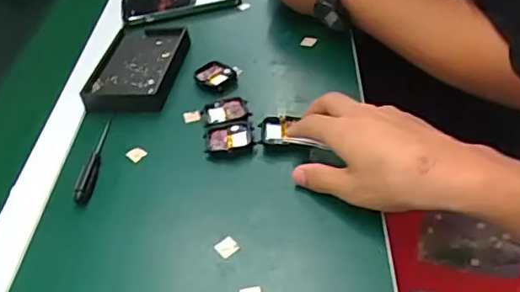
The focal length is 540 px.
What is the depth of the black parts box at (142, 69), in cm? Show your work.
Opposite edges: (86, 110), (187, 29)
Real span across the view ≈ 15.2 cm
Span in the image = √((187 - 86)² + (110 - 29)²) = 129 px
Distance from the camera = focal length × real span / span in the image = 540 × 15.2 / 129 = 63.6 cm
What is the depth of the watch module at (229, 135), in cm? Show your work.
Opposite edges: (204, 142), (252, 132)
Real span across the view ≈ 4.7 cm
Span in the image = √((252 - 204)² + (142 - 132)²) = 49 px
Distance from the camera = focal length × real span / span in the image = 540 × 4.7 / 49 = 51.8 cm
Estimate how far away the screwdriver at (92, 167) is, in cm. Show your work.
Opposite edges: (108, 120), (79, 205)
Real span across the view ≈ 8.8 cm
Span in the image = √((108 - 79)² + (205 - 120)²) = 90 px
Distance from the camera = focal length × real span / span in the image = 540 × 8.8 / 90 = 52.8 cm
